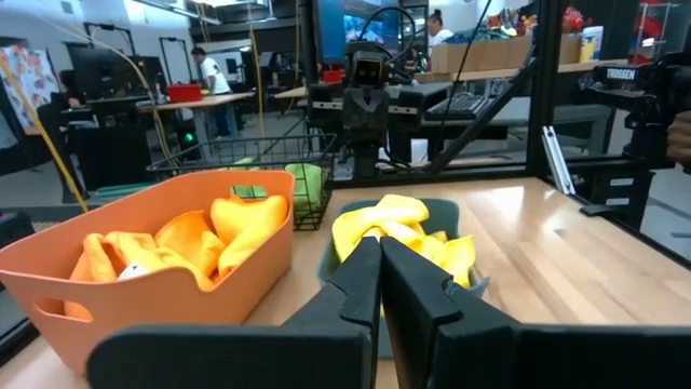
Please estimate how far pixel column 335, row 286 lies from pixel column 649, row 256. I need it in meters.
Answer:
0.542 m
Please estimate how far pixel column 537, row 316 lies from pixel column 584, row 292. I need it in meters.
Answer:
0.077 m
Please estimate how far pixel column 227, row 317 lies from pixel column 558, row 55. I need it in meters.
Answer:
0.751 m
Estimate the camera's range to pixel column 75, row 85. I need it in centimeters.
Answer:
380.3 cm
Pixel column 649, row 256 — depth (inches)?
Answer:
17.6 in
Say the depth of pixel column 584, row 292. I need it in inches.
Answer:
15.3 in
